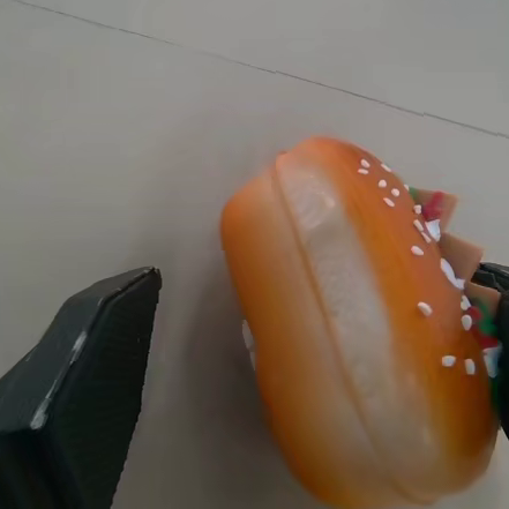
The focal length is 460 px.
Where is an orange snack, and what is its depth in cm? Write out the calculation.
Position in the image: (351, 283)
Edges: (256, 350), (464, 296)
Size in the image = sqrt((464 - 256)^2 + (350 - 296)^2) = 215 px
True size: about 3.9 cm
Depth = focal length * true size / size in the image = 460 * 3.9 / 215 = 8.3 cm
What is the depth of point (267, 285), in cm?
8.3
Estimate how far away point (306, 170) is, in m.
0.091
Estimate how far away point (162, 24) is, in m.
0.184
